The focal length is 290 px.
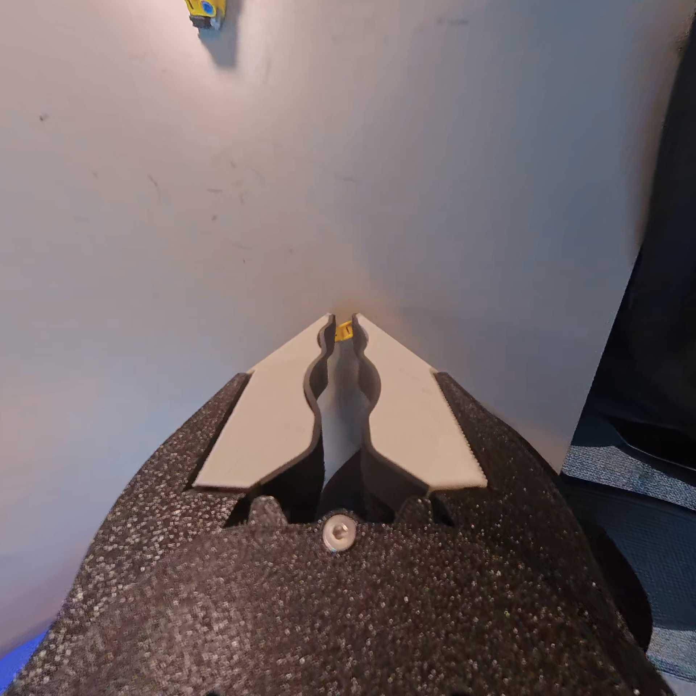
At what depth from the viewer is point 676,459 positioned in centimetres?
23.1

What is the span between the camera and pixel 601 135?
0.496 feet

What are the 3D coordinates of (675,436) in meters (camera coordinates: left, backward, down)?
(-0.248, -0.221, 0.067)

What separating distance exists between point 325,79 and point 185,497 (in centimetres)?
19.2

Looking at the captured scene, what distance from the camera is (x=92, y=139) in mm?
150

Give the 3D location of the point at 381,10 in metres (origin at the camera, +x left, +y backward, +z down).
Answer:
(-0.017, -0.148, -0.171)

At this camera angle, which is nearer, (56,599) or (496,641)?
(496,641)

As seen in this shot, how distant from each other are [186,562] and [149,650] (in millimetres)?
10

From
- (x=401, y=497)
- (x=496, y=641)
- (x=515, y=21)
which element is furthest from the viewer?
(x=515, y=21)

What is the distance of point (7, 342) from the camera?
15.5cm

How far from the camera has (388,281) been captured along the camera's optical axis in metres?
0.155

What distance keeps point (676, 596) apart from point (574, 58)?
1.241 ft

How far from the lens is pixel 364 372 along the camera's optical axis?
106 mm

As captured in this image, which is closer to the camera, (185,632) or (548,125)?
(185,632)

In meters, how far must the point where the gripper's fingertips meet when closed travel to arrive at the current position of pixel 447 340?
0.054

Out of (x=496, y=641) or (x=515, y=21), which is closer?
(x=496, y=641)

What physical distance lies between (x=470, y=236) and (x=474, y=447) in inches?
4.77

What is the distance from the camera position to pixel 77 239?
0.501 feet

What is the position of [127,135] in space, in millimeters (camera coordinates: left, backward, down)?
(114, -150, -110)

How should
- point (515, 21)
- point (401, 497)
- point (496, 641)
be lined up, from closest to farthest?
point (496, 641)
point (401, 497)
point (515, 21)

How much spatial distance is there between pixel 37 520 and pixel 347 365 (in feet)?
0.620

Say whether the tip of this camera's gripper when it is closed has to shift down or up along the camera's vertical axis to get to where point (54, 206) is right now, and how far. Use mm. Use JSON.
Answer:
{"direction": "up", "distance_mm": 59}

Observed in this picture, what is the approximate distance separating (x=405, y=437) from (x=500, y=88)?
0.185 m

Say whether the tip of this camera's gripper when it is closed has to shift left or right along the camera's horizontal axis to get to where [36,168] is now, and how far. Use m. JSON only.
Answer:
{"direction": "left", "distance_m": 0.161}

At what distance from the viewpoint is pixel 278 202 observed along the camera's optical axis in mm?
153

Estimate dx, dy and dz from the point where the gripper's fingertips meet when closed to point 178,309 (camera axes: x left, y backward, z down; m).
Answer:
(0.090, -0.002, -0.006)

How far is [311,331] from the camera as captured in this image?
0.118 metres
